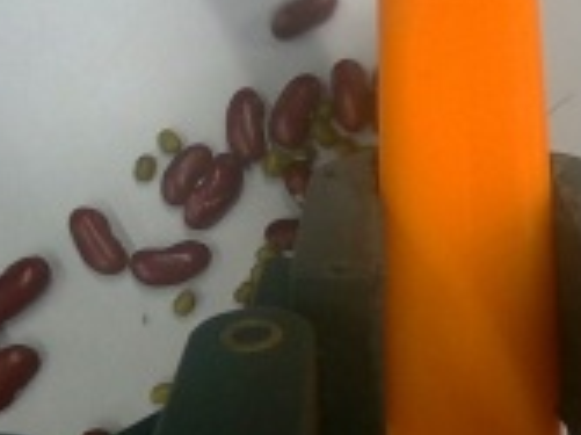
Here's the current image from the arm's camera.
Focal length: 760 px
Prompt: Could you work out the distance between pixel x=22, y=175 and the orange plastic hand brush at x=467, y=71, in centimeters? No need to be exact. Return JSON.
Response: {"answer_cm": 11}

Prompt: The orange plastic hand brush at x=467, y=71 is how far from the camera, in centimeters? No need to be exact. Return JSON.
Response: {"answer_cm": 8}

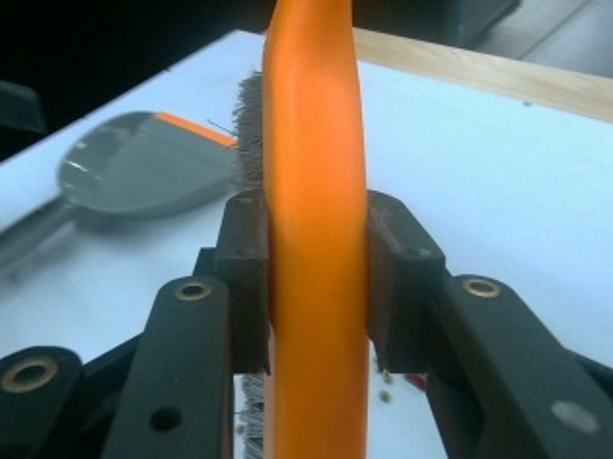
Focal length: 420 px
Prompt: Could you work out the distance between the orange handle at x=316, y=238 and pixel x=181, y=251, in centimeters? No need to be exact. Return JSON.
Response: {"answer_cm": 26}

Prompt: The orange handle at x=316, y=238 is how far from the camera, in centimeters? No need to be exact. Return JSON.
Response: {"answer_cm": 8}

